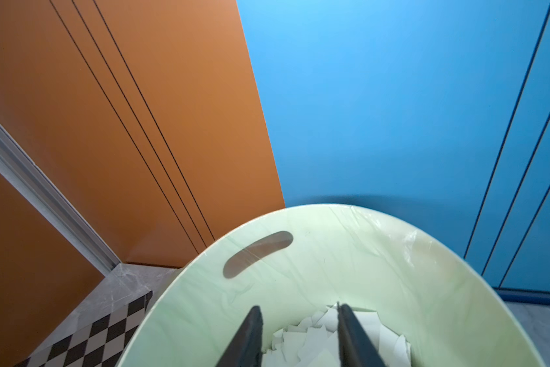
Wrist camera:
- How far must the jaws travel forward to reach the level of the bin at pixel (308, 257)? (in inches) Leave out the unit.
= 6.3
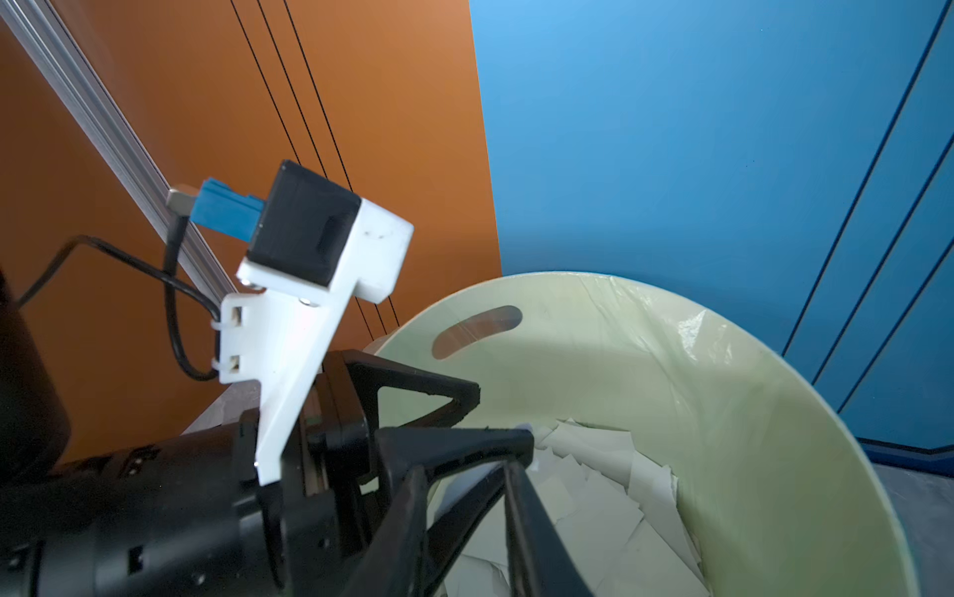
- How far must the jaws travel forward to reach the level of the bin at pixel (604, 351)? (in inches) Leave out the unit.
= 7.2
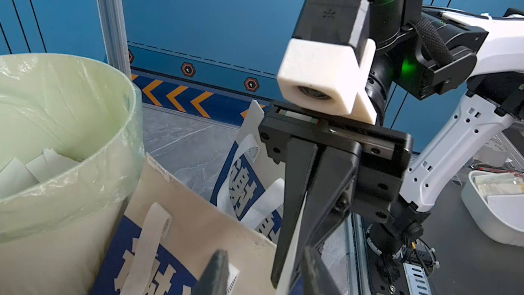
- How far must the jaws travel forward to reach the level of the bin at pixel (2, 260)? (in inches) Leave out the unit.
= 3.8
